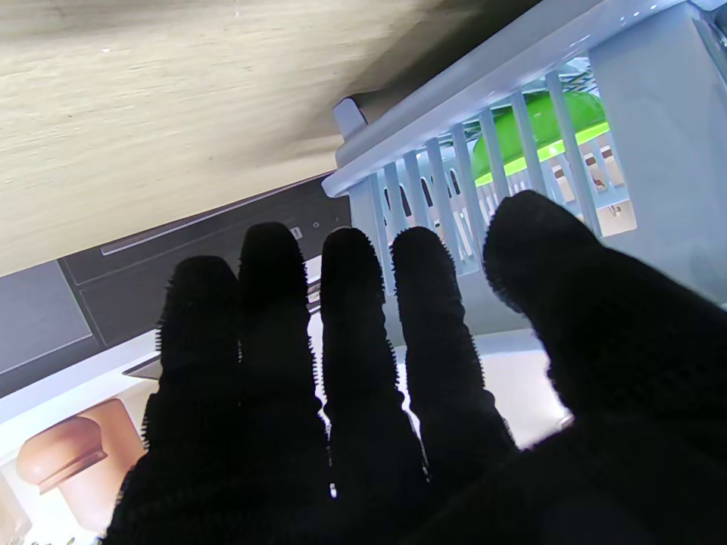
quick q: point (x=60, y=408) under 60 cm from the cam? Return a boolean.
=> true
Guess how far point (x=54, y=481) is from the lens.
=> approximately 41.7 cm
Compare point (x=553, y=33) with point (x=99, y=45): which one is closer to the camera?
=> point (x=99, y=45)
